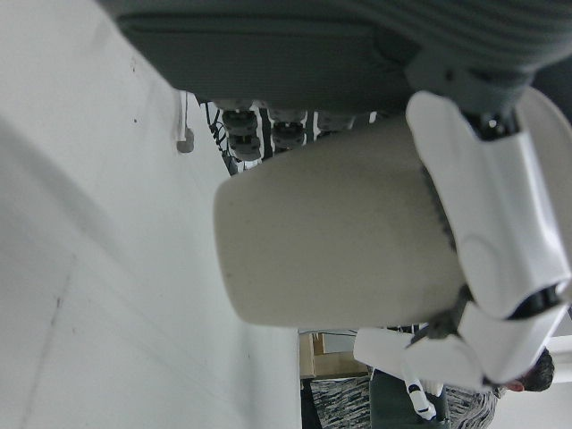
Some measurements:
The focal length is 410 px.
**Work out how far the point at 339,236 is from the camera's viewpoint. (in millimeters) Answer in JSON.**
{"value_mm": 111}

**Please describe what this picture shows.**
The picture shows a pale, smooth object beside white and dark mechanical parts, with a broad white surface on the left and assorted items in the background.

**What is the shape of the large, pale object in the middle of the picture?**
It is blocky with rounded corners.

**Say whether the spot at 302,230 sits closer to the lens than the spot at 522,348 does. Answer in JSON.**
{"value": false}

**Which has the larger depth value, the spot at 44,346 or the spot at 137,65? Answer in JSON.**
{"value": "spot at 137,65"}

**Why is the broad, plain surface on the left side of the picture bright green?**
That surface is not bright green; it is whitish.

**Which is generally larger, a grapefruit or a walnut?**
A grapefruit.

